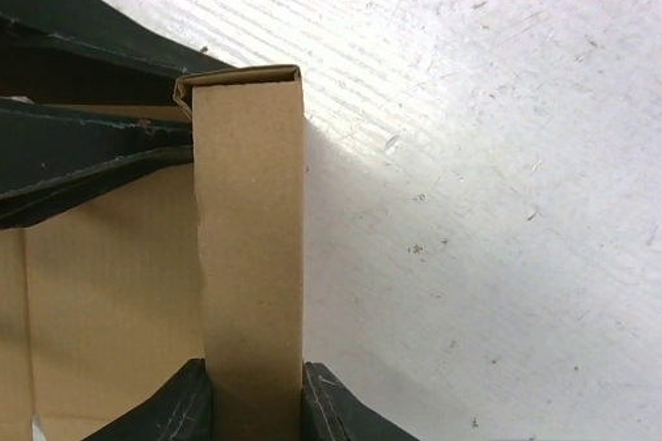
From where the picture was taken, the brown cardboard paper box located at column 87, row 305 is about 0.20 m away.
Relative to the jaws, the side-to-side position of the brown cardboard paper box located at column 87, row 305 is 0.06 m left.
